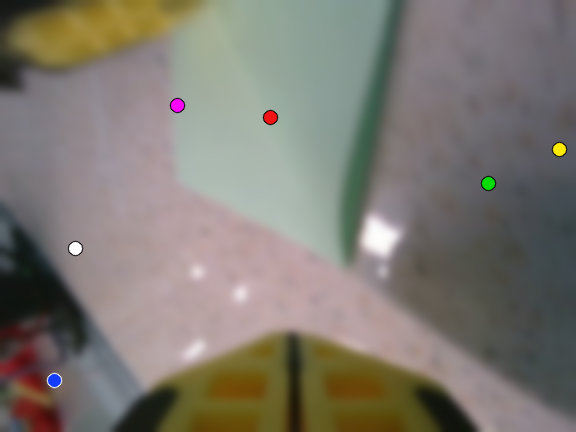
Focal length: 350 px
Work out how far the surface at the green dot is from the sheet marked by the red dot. 6.7 cm
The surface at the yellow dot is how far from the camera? 6.7 cm
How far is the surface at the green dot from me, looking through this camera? 7.7 cm
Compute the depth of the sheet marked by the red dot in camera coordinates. 11.5 cm
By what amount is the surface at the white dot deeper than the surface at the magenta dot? 16.3 cm
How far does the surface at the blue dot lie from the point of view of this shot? 61.9 cm
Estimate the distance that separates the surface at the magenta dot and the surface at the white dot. 22.9 cm
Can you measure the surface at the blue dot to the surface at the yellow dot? 78.4 cm
